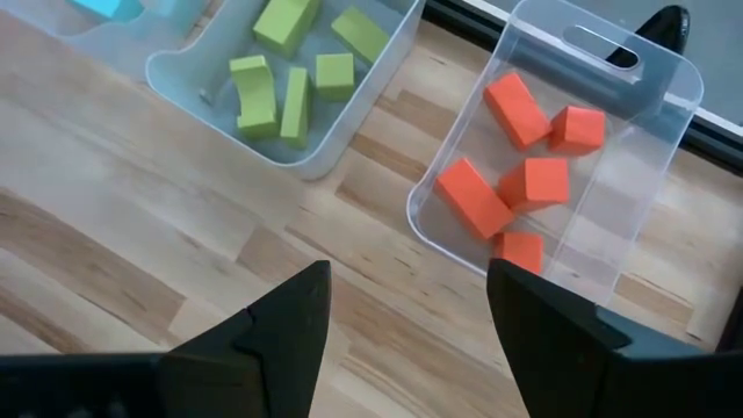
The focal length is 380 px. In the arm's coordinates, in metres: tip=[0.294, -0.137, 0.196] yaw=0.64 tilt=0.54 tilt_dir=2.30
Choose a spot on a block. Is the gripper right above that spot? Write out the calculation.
Block: at (517, 112)
Going straight down, the gripper lands at: (406, 277)
Offset right in the image ≈ 0.094 m
Offset up in the image ≈ 0.136 m
Image right, in the arm's axes = (cos(yaw), sin(yaw)) = (cos(0.64), sin(0.64)) = (0.802, 0.597)
Image up, in the arm's axes = (-sin(yaw), cos(yaw)) = (-0.597, 0.802)
Move = offset right × image right + offset up × image up = 0.094 × (0.802, 0.597) + 0.136 × (-0.597, 0.802) = (-0.006, 0.165) m
Goal = tip + move = (0.294, -0.137) + (-0.006, 0.165) = (0.288, 0.028) m
Length of the move = √((-0.006)² + 0.165²) = 0.165 m
Lined up (within 0.02 m)? 0.165 ≥ 0.02, so no
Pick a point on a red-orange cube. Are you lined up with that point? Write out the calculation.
Red-orange cube: at (576, 138)
Going straight down, the gripper lands at: (406, 277)
Offset right in the image ≈ 0.136 m
Offset up in the image ≈ 0.107 m
Image right, in the arm's axes = (cos(yaw), sin(yaw)) = (cos(0.64), sin(0.64)) = (0.802, 0.597)
Image up, in the arm's axes = (-sin(yaw), cos(yaw)) = (-0.597, 0.802)
Move = offset right × image right + offset up × image up = 0.136 × (0.802, 0.597) + 0.107 × (-0.597, 0.802) = (0.045, 0.167) m
Goal = tip + move = (0.294, -0.137) + (0.045, 0.167) = (0.339, 0.030) m
Length of the move = √(0.045² + 0.167²) = 0.173 m
Lined up (within 0.02 m)? 0.173 ≥ 0.02, so no
